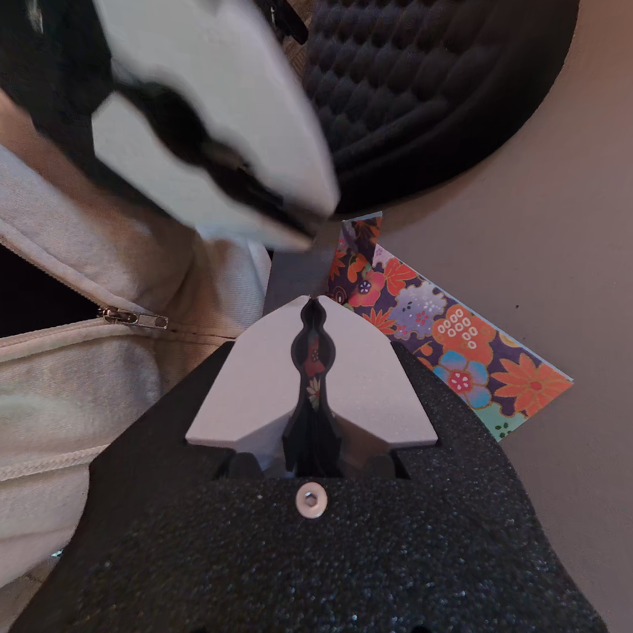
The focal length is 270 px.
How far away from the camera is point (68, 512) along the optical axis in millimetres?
134

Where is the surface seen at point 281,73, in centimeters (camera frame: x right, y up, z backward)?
(-1.0, 6.7, -7.4)

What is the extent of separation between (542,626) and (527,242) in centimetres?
9.5

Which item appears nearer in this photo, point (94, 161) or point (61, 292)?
point (94, 161)

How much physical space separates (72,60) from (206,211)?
0.061m

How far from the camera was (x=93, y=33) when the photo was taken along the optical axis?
0.281 feet

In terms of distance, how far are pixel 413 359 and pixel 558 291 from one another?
48 mm

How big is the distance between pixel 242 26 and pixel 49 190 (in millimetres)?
123

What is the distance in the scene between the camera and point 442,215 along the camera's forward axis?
11.1 centimetres

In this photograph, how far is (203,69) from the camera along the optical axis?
0.240 feet

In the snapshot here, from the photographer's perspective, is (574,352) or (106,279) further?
(106,279)

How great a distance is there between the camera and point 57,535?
0.137 metres

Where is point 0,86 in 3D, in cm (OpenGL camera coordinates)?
(-11.8, 8.6, -10.0)

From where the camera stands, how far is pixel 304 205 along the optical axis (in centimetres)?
8.9

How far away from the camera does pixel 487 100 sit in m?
0.090

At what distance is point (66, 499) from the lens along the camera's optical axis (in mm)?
132

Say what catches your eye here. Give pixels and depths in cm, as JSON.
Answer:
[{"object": "worktop", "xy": [548, 239], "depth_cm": 8.6}, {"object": "cushion", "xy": [428, 85], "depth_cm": 10.3}, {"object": "floral paper", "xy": [455, 339], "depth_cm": 9.9}]

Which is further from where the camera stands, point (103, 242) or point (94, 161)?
point (103, 242)
